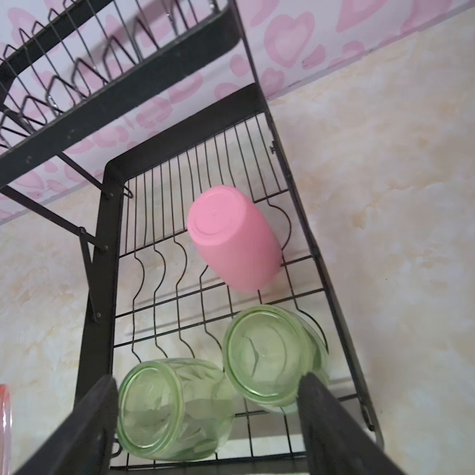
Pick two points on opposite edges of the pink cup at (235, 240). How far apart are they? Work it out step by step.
Real size: about 11.8 cm
Endpoints: (201, 194), (267, 284)
Size in the image = sqrt((267 - 201)^2 + (284 - 194)^2) = 112 px
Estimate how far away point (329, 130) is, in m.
0.371
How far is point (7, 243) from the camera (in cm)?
65.5
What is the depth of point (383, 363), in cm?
24.5
